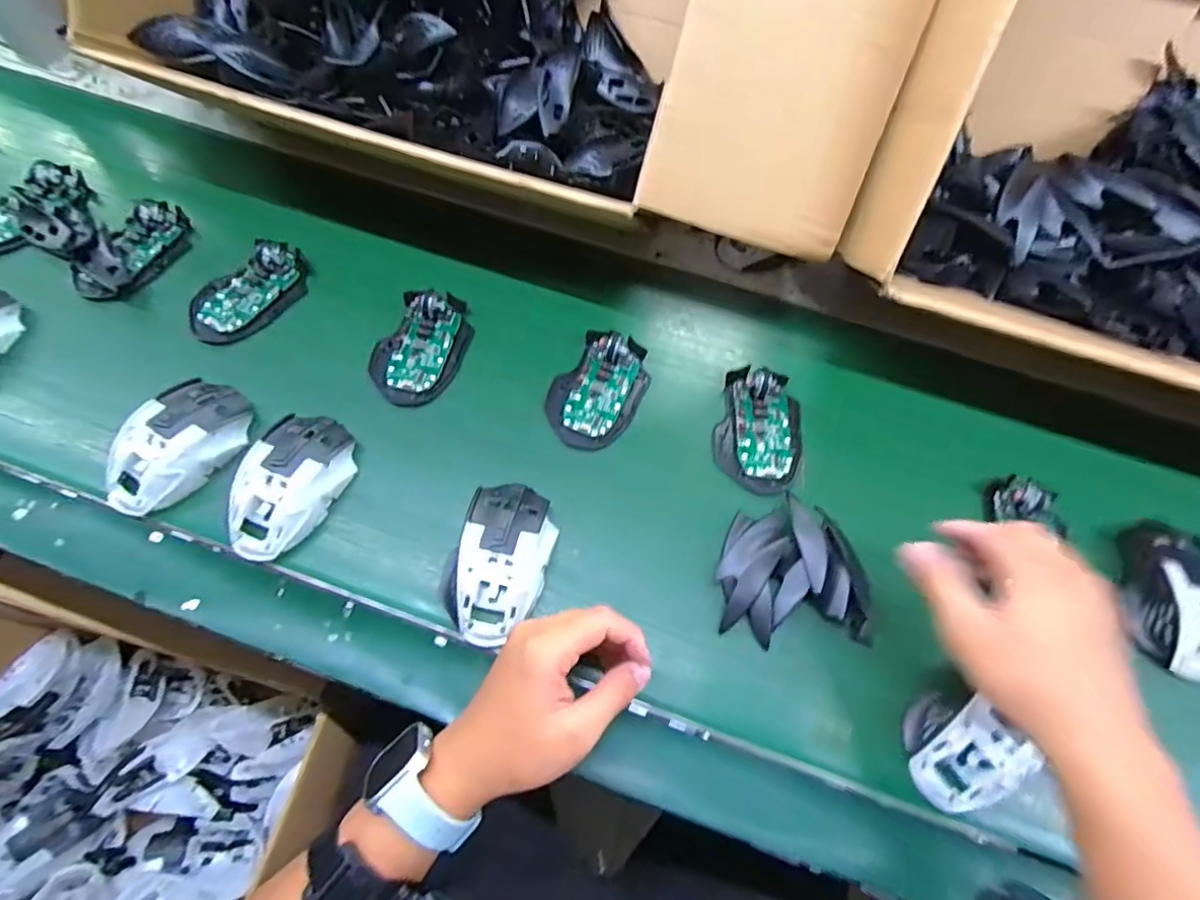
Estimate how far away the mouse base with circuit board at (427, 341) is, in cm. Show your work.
Endpoints: (452, 294), (391, 403)
Real size ≈ 10.9 cm
Size in the image = √((452 - 391)² + (403 - 294)²) = 125 px
Focal length ≈ 590 px
Depth = focal length · real size / size in the image = 590 · 10.9 / 125 = 51.4 cm
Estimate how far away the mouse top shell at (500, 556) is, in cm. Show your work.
Endpoints: (528, 486), (470, 644)
Real size ≈ 12.1 cm
Size in the image = √((528 - 470)² + (644 - 486)²) = 168 px
Depth = focal length · real size / size in the image = 590 · 12.1 / 168 = 42.5 cm
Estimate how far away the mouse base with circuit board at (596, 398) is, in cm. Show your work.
Endpoints: (634, 340), (564, 443)
Real size ≈ 10.8 cm
Size in the image = √((634 - 564)² + (443 - 340)²) = 125 px
Depth = focal length · real size / size in the image = 590 · 10.8 / 125 = 51.0 cm
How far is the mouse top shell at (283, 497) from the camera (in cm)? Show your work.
Endpoints: (335, 420), (239, 556)
Real size ≈ 12.4 cm
Size in the image = √((335 - 239)² + (556 - 420)²) = 166 px
Depth = focal length · real size / size in the image = 590 · 12.4 / 166 = 44.1 cm
